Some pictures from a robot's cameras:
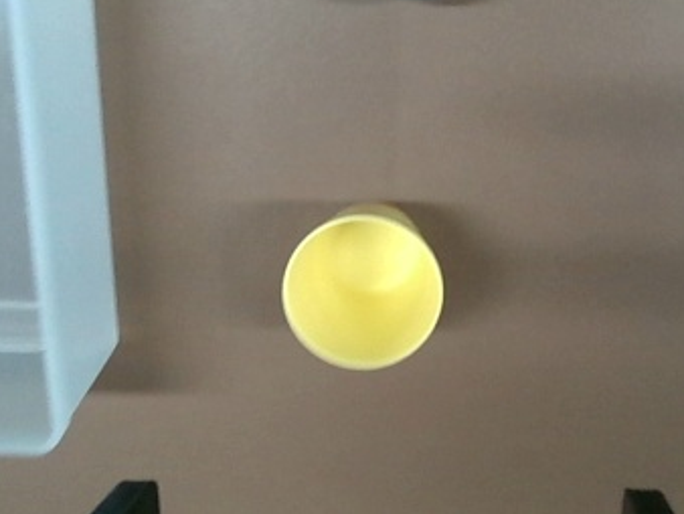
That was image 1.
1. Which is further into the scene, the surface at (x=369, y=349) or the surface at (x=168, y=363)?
The surface at (x=168, y=363).
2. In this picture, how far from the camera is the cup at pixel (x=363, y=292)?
Roughly 0.46 m.
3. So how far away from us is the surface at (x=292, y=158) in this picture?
Roughly 0.45 m.
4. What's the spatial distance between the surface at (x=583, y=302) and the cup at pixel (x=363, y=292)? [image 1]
Roughly 0.13 m.
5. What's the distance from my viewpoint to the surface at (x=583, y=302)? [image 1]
Roughly 0.45 m.
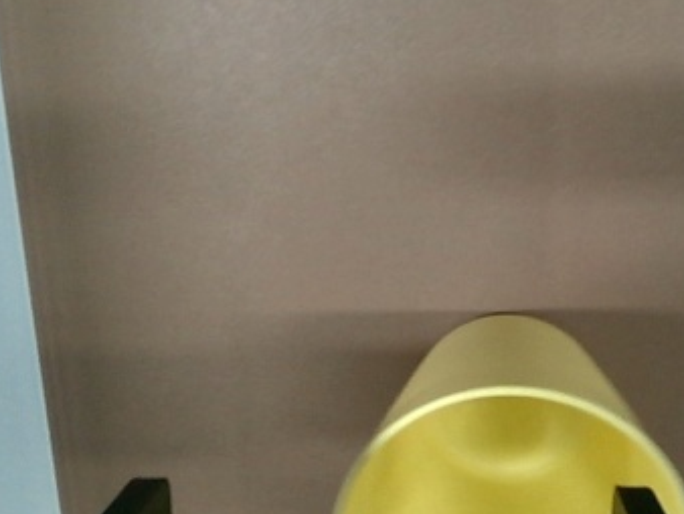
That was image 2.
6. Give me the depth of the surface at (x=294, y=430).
Roughly 0.26 m.
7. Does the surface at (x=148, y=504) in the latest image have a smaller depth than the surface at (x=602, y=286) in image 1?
Yes.
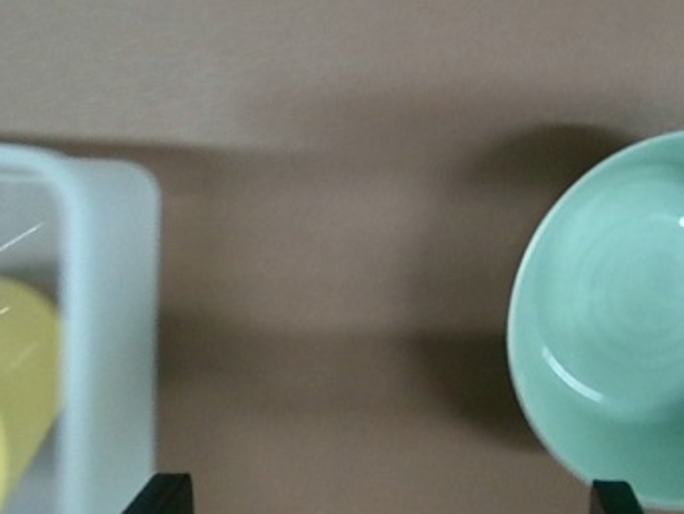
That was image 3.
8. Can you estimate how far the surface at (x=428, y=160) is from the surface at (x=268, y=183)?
Roughly 0.06 m.
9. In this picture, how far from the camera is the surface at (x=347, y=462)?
Roughly 0.29 m.
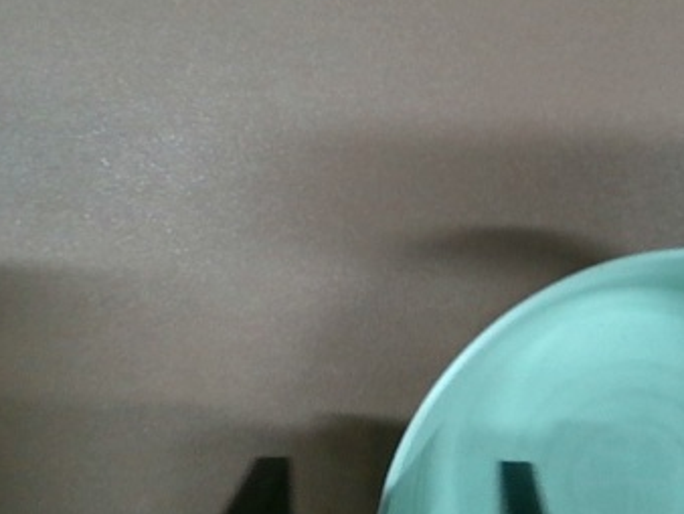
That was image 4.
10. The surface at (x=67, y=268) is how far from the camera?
Roughly 0.19 m.
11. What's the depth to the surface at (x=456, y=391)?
Roughly 0.18 m.
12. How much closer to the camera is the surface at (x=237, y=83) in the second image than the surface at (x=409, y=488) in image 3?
0.06 m.
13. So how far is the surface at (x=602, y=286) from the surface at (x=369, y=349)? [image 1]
Roughly 0.15 m.
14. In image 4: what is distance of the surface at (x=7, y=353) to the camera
Roughly 0.20 m.
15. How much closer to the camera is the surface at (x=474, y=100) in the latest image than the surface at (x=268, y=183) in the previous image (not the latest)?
0.09 m.
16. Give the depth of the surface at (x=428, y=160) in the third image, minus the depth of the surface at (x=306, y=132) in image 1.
-0.17 m.
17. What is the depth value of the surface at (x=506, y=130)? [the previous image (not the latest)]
Roughly 0.27 m.
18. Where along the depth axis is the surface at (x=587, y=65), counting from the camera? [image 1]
Roughly 0.42 m.
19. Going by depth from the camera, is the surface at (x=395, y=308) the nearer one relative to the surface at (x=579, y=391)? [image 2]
No.
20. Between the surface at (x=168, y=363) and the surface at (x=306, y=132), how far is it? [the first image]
Roughly 0.16 m.
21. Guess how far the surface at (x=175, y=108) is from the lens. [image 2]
Roughly 0.24 m.
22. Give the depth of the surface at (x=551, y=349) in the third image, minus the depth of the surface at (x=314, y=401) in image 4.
0.09 m.
